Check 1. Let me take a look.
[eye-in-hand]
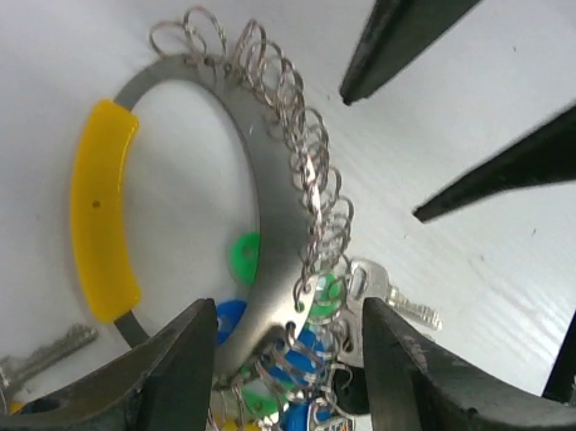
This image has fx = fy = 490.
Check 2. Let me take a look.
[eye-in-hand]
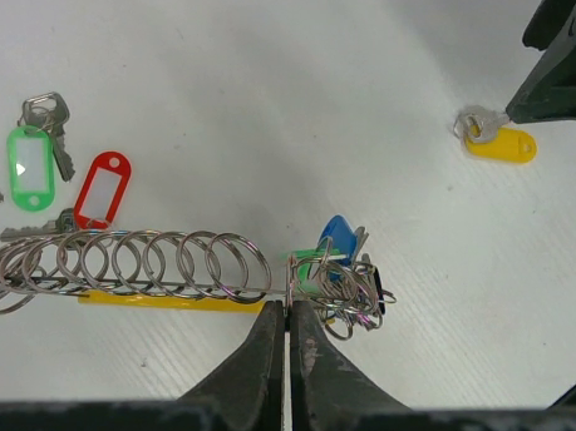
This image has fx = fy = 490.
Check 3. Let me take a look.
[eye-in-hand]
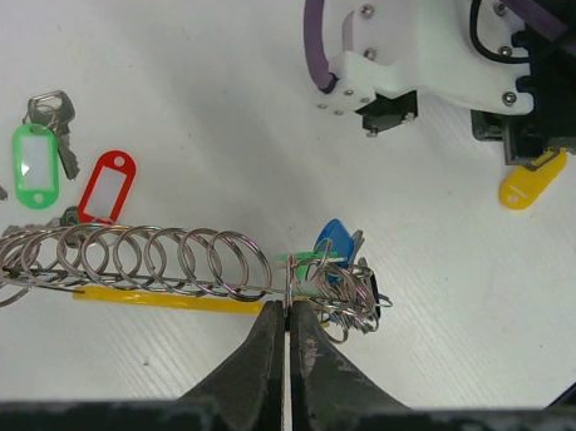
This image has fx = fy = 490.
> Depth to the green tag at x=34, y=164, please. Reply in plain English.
I'd say 28.4 cm.
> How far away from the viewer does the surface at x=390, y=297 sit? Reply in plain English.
Somewhere near 30.1 cm.
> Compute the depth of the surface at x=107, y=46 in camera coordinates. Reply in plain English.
30.0 cm, roughly.
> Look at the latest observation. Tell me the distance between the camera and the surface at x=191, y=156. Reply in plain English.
Looks like 29.8 cm.
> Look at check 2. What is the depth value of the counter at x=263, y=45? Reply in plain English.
It's 30.6 cm away.
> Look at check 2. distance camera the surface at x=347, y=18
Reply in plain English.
31.4 cm or so.
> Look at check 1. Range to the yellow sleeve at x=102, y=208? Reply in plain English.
I'd estimate 17.3 cm.
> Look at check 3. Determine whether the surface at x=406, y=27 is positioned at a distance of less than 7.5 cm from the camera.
No.
